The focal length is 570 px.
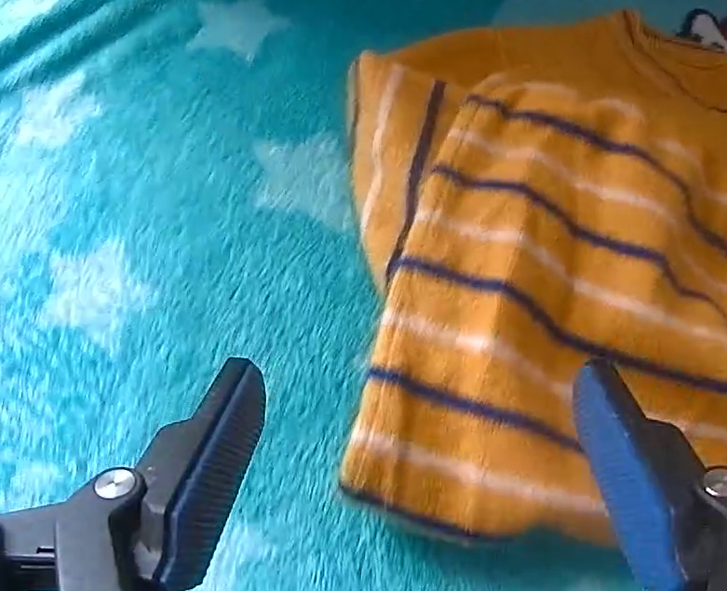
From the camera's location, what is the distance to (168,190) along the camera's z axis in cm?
25.5

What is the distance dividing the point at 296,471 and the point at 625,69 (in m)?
0.274

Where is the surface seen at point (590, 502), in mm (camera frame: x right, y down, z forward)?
(75, 73, 176)

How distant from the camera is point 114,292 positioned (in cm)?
23.5

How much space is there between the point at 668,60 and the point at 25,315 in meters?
0.383

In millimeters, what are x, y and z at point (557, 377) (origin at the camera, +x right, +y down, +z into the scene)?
(67, 30, 191)

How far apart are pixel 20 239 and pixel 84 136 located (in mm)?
64

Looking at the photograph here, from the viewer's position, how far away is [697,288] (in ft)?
0.684

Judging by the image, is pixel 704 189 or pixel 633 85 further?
pixel 633 85

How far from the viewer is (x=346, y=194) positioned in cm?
26.0

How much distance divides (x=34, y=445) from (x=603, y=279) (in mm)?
240

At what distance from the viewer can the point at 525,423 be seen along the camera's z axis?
0.181 m

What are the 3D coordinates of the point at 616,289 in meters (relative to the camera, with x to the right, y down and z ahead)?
(0.095, 0.000, 0.201)

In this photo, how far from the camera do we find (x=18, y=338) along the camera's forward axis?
22.4 cm

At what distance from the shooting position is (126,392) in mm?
220

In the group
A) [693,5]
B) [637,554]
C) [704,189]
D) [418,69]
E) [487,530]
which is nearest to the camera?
[637,554]

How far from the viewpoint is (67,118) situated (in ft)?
0.877

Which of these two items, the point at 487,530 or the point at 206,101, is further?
the point at 206,101

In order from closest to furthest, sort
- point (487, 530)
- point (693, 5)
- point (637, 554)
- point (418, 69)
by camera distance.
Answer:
point (637, 554), point (487, 530), point (418, 69), point (693, 5)

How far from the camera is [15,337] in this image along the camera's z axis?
22.4cm

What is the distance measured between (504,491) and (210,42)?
26.9 centimetres

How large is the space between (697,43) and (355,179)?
26.7 cm

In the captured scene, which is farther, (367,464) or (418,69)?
(418,69)
